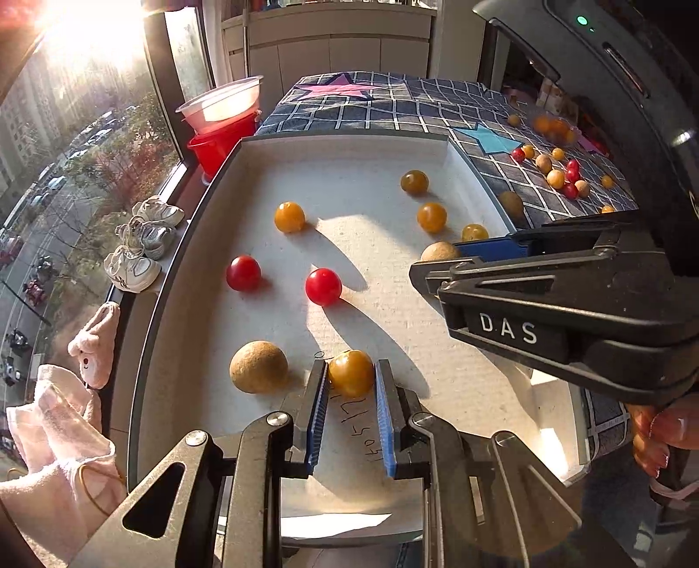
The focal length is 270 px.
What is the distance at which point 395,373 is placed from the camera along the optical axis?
5.11 inches

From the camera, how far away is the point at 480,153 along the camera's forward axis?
272 mm

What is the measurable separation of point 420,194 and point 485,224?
6.1cm

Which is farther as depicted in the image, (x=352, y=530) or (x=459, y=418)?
(x=459, y=418)

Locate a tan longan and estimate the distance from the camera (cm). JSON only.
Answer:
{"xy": [258, 366], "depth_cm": 10.9}

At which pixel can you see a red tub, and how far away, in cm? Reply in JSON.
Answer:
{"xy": [224, 143], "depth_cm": 87.2}

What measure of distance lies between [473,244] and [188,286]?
6.65 inches

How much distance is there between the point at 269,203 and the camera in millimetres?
203

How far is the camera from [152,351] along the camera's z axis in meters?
0.103

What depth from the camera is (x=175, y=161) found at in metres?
0.985

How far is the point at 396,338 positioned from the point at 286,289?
70 millimetres

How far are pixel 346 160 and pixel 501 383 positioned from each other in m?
0.229

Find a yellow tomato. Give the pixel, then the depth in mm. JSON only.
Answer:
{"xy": [351, 371], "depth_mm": 111}

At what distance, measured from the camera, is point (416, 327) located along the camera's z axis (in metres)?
0.144

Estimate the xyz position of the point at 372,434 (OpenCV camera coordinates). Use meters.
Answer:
(0.009, 0.063, 0.114)

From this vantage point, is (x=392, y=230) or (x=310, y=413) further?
(x=392, y=230)

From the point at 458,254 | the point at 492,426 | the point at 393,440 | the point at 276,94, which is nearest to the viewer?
the point at 393,440

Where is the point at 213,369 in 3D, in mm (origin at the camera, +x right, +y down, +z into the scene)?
(-75, 38, 129)

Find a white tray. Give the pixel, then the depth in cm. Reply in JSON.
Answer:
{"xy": [340, 144], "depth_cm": 22.8}

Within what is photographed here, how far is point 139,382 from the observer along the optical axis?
92mm

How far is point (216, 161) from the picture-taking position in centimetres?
93.1
